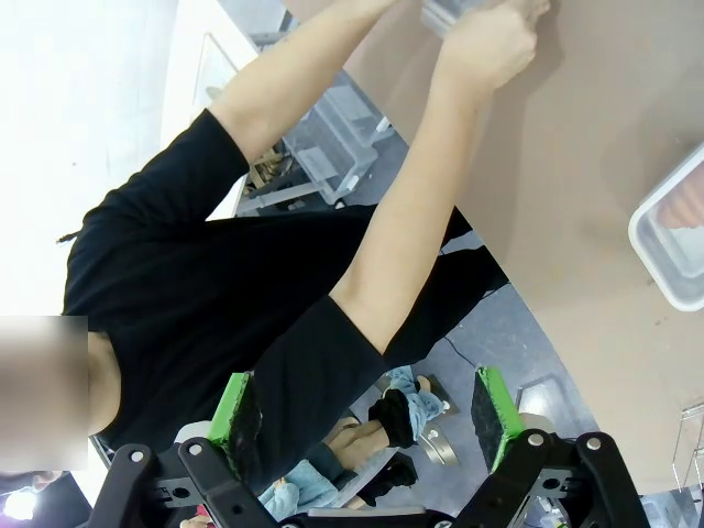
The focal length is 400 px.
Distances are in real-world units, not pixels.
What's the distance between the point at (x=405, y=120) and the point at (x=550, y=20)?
Around 0.277 m.
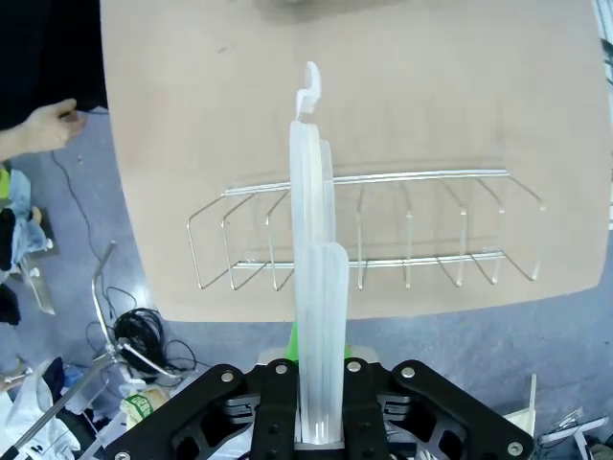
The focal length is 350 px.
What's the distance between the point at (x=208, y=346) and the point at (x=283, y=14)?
Around 1.637 m.
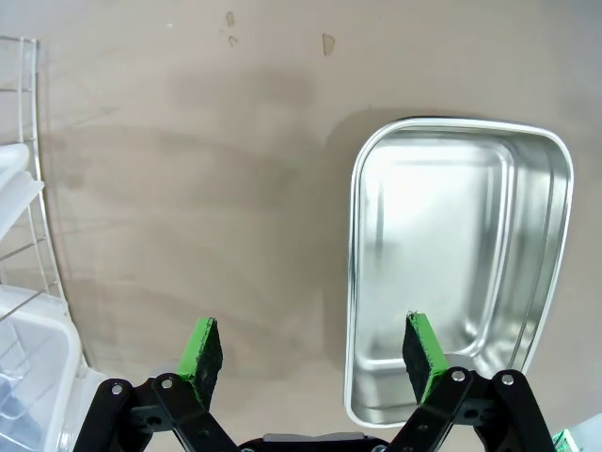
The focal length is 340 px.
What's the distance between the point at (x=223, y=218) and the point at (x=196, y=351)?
Around 0.108 m.
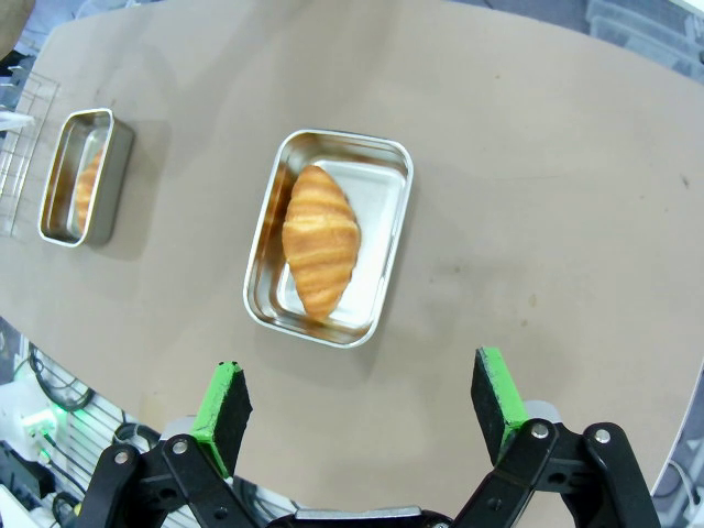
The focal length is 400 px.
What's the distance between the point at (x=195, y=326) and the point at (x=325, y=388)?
Around 0.166 m.
